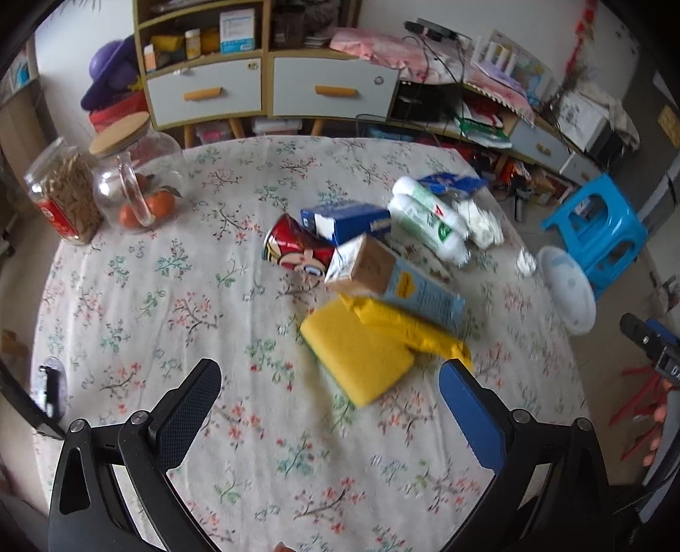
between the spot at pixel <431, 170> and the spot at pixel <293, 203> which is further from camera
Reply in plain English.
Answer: Farther: the spot at pixel <431, 170>
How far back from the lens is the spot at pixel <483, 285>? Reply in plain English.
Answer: About 11.5 in from the camera.
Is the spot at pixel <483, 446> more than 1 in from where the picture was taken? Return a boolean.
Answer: true
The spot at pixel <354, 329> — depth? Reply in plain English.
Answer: The depth is 8.3 in.
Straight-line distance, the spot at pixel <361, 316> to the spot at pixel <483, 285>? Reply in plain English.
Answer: Around 8.1 in.
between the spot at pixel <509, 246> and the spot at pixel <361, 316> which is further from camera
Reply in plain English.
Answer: My answer is the spot at pixel <509, 246>.
